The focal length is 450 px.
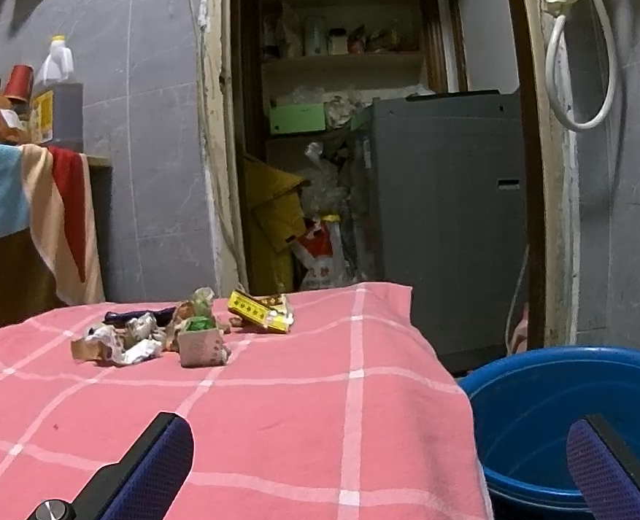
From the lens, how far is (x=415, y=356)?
0.315 m

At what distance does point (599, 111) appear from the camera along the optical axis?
732 millimetres

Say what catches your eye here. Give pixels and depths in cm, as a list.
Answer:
- round blue plastic bucket (538, 419): 46.5 cm

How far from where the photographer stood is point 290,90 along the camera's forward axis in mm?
2042

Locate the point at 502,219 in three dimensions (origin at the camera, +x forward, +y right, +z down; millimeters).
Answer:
(1243, 534, -123)

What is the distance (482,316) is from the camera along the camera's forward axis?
1.280m

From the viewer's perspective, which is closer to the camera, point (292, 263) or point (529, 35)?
point (529, 35)

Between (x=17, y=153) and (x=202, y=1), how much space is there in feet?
1.667

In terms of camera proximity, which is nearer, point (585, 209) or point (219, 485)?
point (219, 485)

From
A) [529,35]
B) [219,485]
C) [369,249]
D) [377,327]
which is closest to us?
[219,485]

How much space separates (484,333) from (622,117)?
2.519 feet

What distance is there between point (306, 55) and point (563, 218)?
1585mm

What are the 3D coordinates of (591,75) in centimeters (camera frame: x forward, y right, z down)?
(79.4, 58.0, -42.0)

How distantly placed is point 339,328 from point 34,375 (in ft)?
0.917

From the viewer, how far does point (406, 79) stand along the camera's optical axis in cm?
205.5

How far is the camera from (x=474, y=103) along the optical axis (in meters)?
1.196

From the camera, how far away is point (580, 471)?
0.090 meters

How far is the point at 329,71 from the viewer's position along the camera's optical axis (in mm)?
2047
